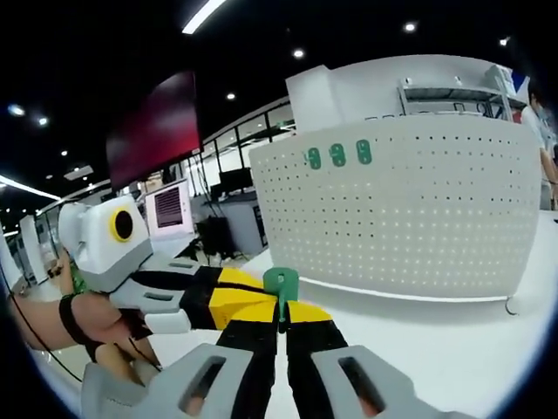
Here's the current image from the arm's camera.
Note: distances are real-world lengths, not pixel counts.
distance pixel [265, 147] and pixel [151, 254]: About 35.6 centimeters.
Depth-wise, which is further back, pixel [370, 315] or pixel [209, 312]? Pixel [370, 315].
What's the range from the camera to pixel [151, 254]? About 14.8 centimeters.
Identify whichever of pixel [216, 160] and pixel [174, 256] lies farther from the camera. Pixel [216, 160].
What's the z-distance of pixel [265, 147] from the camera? About 42.4 centimeters.
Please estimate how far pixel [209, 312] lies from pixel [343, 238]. About 32.7 centimeters.
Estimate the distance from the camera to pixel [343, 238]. About 37.6 centimeters.
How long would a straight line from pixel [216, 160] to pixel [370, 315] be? About 542.0 centimeters.
